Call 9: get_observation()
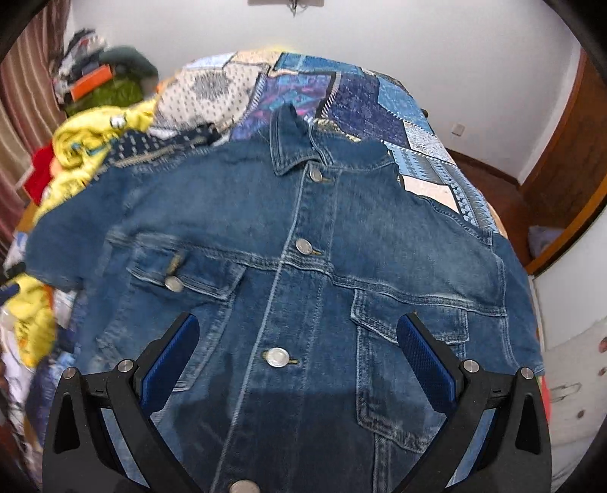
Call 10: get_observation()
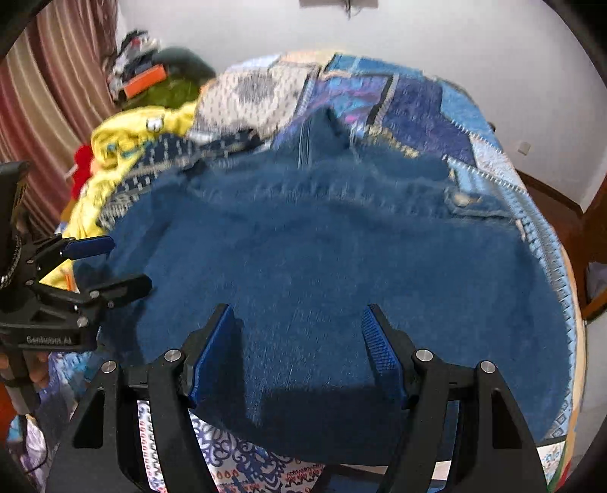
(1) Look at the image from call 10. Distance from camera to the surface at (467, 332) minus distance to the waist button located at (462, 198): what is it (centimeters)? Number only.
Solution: -6.6
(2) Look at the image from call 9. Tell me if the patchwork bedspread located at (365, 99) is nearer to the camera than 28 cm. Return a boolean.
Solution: false
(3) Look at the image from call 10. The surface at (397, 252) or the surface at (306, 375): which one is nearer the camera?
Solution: surface at (306, 375)
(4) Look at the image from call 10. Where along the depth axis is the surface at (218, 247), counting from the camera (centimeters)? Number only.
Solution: 18.0
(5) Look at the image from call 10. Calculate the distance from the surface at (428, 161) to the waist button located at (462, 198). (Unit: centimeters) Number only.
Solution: 6.6
